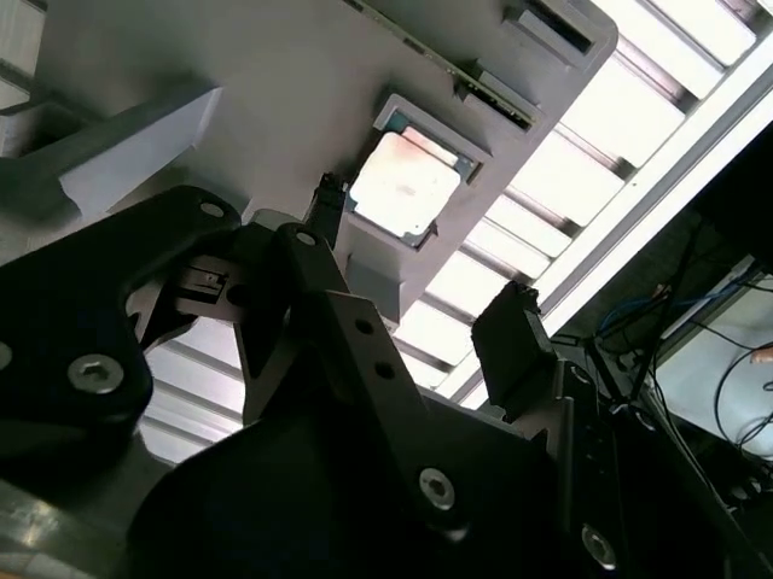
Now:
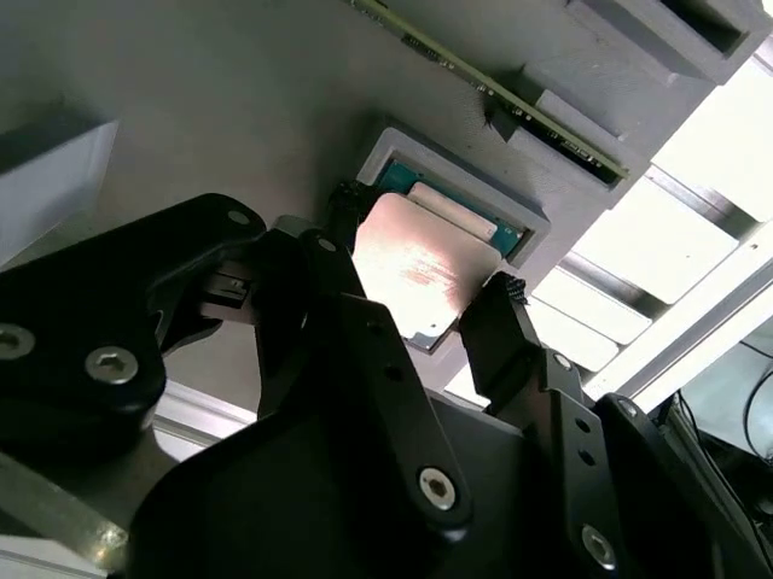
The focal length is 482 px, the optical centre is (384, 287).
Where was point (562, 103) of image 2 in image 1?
[495, 80]
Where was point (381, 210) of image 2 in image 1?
[384, 144]
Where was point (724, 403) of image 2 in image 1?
[697, 389]
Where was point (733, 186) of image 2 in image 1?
[617, 141]
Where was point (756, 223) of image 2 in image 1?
[634, 169]
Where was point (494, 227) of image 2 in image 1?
[456, 158]
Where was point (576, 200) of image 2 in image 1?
[512, 146]
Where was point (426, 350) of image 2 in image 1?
[414, 247]
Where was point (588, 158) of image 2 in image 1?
[511, 113]
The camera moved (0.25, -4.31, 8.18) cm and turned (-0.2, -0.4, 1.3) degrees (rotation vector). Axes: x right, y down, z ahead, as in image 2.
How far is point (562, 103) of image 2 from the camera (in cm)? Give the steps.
In image 1: (495, 80)
Lens distortion: small
Without the rotation = (495, 80) rotated by (0.2, 0.4, -1.3) degrees = (494, 75)
Shift in x = 494 − 562 = -68 px
Pixels from centre = 494 − 384 = 110 px
Depth = (focal length × move right − pixels from centre × move ahead) / shift = (482 × 0.25 − 110 × 8.18) / (-68) = (120.5 − 899.8) / (-68) = -779.3 / (-68) = 11.5 cm
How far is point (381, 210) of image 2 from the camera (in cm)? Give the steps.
In image 1: (384, 144)
Lens distortion: small
Without the rotation = (384, 144) rotated by (0.2, 0.4, -1.3) degrees = (384, 142)
Shift in y = 142 − 210 = -68 px
Pixels from centre = 142 − 287 = -145 px
Depth = (focal length × move down − pixels from centre × move ahead) / shift = (482 × (-4.31) − (-145) × 8.18) / (-68) = (-2077.42 − (-1186.1)) / (-68) = -891.32 / (-68) = 13.1 cm
